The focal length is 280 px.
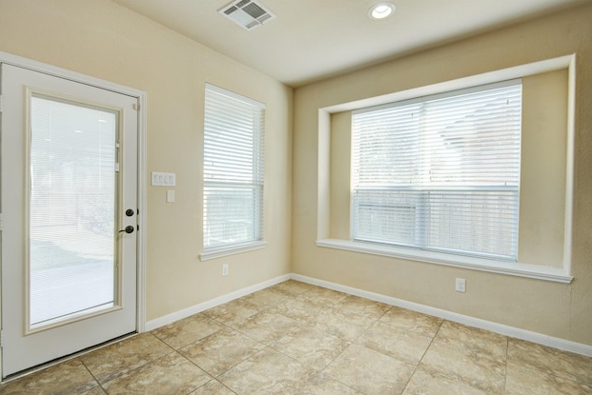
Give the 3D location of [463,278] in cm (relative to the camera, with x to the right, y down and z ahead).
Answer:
(167, 81, 280)

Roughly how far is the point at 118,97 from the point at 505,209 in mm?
3735

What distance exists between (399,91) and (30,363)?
13.1 ft

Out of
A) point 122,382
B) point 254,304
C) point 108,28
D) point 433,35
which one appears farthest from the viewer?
point 254,304

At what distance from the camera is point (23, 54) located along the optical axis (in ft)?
6.21

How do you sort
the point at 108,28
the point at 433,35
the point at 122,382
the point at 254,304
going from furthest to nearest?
the point at 254,304
the point at 433,35
the point at 108,28
the point at 122,382

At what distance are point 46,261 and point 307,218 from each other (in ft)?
9.16

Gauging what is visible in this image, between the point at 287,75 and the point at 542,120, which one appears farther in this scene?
the point at 287,75

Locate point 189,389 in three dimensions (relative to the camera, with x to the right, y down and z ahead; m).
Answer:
(-0.68, 1.23, 1.79)

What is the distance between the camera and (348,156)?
12.8ft

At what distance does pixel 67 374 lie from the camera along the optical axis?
6.30 ft

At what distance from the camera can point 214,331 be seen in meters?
2.56

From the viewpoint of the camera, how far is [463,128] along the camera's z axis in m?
3.02

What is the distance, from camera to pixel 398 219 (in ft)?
11.5

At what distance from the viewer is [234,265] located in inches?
132

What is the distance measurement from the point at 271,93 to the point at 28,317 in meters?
3.26

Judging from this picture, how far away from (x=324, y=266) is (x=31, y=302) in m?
2.92

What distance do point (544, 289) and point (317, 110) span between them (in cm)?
306

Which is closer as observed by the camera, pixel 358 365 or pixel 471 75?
pixel 358 365

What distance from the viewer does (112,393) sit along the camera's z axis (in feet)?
5.75

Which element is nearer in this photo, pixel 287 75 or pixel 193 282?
pixel 193 282

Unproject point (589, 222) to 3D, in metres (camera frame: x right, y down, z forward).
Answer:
(2.32, 0.20, 2.22)

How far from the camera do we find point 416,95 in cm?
324
